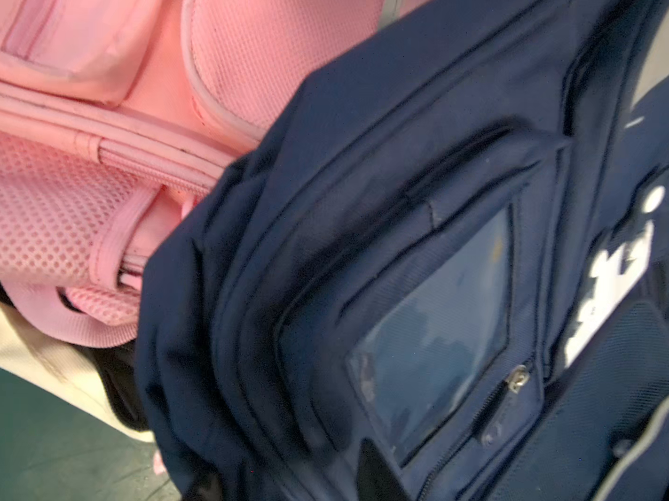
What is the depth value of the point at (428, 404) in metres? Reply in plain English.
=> Somewhere near 0.144 meters.
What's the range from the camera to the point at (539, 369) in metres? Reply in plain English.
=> Roughly 0.183 meters.
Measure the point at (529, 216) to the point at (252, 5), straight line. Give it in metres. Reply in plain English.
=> Roughly 0.130 meters.
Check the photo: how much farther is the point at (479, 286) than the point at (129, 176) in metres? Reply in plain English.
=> That's about 0.024 meters.
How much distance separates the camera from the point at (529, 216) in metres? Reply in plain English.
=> Around 0.131 meters.
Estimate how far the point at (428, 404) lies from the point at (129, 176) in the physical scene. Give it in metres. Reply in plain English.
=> roughly 0.150 meters
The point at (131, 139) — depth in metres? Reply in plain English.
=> About 0.102 meters from the camera.
